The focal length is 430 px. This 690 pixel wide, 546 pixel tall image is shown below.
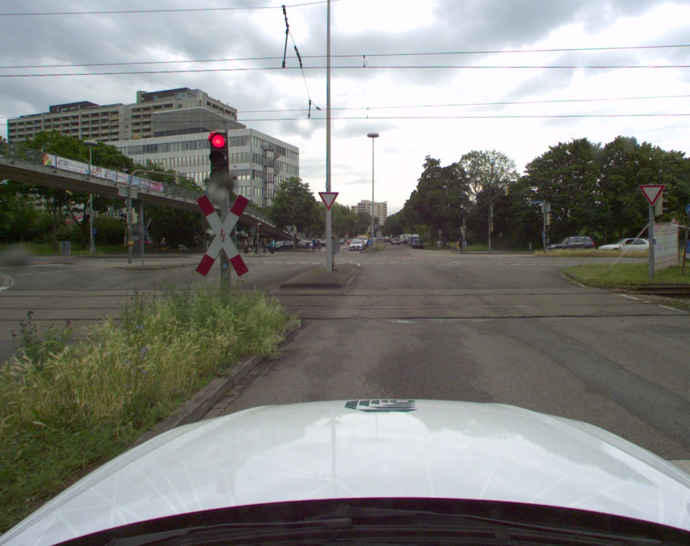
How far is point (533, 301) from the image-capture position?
1012 cm

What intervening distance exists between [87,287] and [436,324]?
12381 mm

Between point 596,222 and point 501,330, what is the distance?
50064 mm

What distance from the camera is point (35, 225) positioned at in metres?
64.0

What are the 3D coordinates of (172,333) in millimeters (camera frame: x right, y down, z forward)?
(-1896, 644, 5014)

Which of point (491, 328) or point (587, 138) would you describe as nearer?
point (491, 328)

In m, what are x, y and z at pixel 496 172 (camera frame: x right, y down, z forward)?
(22.55, -14.64, 60.97)

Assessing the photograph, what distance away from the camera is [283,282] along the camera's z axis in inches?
559

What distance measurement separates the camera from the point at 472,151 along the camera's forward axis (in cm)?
6535

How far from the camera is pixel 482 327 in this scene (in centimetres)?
724

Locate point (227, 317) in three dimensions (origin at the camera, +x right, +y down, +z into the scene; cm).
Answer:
(-140, 52, 540)

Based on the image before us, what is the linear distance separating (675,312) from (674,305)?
1215mm

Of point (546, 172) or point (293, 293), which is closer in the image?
point (293, 293)

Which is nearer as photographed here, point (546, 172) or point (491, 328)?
point (491, 328)

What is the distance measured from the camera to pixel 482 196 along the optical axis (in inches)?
2380

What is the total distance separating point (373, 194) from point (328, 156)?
35.7 m

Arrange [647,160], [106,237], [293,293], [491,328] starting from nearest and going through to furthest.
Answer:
[491,328] → [293,293] → [647,160] → [106,237]

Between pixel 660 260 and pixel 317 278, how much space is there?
42.3 ft

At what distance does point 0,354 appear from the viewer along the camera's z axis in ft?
19.9

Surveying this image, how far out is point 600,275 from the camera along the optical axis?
1470 centimetres

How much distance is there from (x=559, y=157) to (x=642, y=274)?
42.1 m

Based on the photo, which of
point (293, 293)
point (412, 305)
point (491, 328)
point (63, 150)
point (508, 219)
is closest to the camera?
point (491, 328)

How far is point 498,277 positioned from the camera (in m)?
15.3
